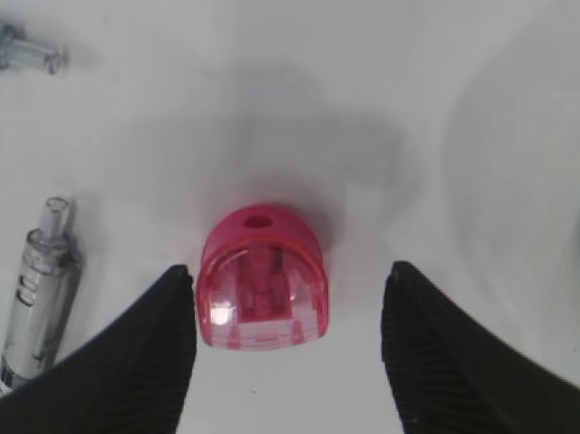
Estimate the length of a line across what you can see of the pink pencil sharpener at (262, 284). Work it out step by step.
Real size ≈ 4.1 cm
Edges: (262, 203), (262, 349)
Size in the image = 349 − 203 = 146 px
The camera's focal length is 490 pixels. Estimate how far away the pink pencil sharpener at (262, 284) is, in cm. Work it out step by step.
Distance = focal length × real size / size in the image = 490 × 4.1 / 146 = 13.8 cm
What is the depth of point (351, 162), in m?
0.14
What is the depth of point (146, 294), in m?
0.10
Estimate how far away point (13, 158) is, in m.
0.13
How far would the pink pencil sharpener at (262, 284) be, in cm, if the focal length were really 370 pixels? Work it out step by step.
Distance = focal length × real size / size in the image = 370 × 4.1 / 146 = 10.4 cm
